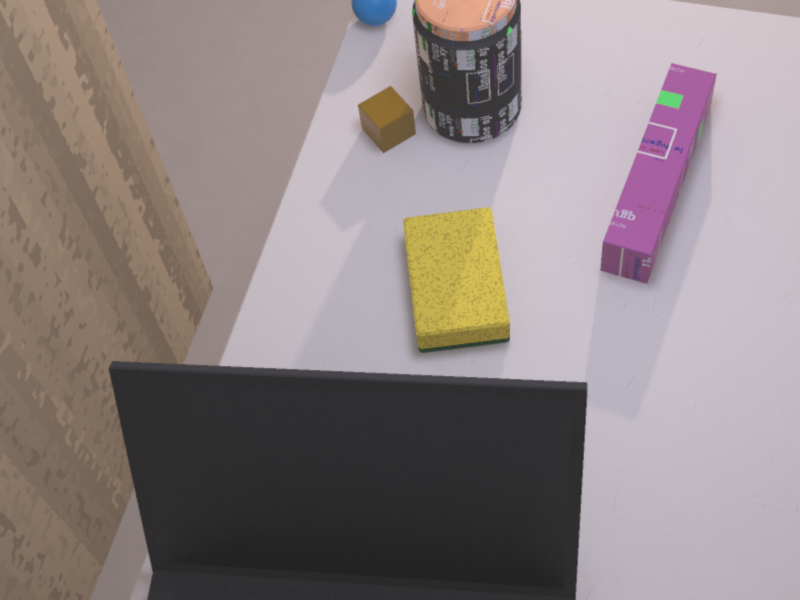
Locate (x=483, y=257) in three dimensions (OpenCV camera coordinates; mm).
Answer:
(67, -34, 1018)

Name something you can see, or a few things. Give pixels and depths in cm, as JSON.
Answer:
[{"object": "sponge", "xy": [456, 280], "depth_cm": 100.9}, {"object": "box", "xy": [657, 174], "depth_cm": 102.8}]

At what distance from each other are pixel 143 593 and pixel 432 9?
1.631 feet

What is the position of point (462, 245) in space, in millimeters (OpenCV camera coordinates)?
(50, -44, 1025)

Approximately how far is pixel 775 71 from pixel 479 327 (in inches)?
14.86

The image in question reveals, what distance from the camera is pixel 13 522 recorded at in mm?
1465

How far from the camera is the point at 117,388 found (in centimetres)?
82.9

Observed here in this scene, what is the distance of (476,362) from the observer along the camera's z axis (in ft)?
3.294

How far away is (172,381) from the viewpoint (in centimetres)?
82.0

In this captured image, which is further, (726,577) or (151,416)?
(726,577)

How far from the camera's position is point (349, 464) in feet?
2.763

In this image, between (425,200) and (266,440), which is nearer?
(266,440)

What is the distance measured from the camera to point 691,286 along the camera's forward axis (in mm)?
1022

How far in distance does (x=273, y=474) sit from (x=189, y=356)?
1.068m

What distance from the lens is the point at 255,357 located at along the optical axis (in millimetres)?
1024

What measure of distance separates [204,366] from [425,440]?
5.89 inches

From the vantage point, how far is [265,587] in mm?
913
